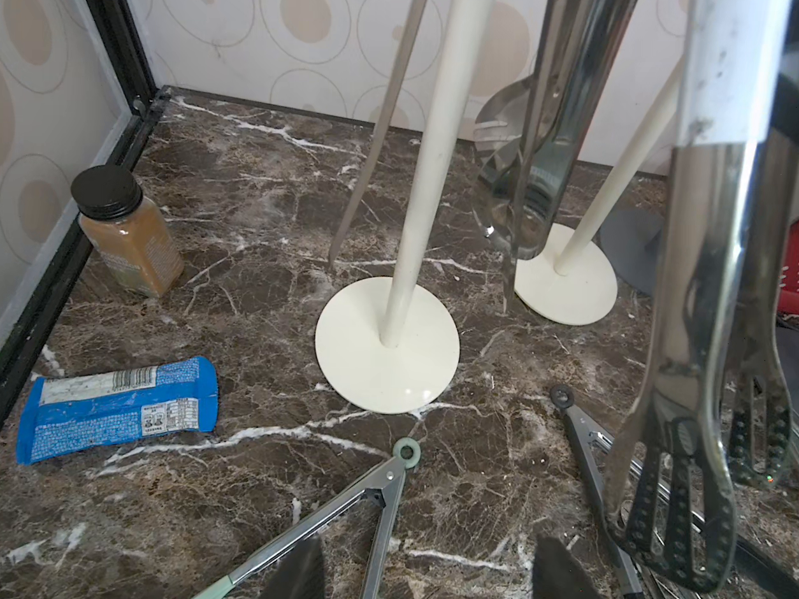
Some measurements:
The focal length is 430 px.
Which way in the image, up or down, should the robot move the blue packet to put it at the small brown jar?
up

Tell me if the blue packet is on the right or left side of the gripper as shown in the photo.
left

If the camera stays put, does the small brown jar need to go right or left to end up horizontally centred?
right

